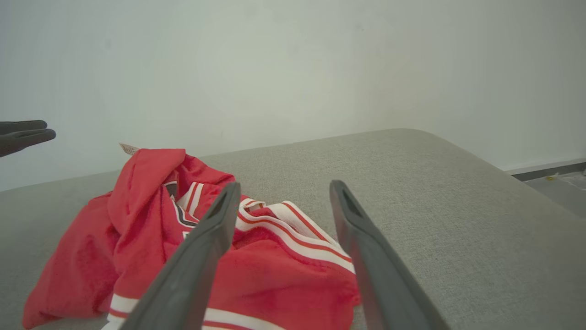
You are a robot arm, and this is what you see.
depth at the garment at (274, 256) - 6.9 inches
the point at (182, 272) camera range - 2.5 inches
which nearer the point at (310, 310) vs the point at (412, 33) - The point at (310, 310)
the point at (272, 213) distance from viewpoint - 8.4 inches
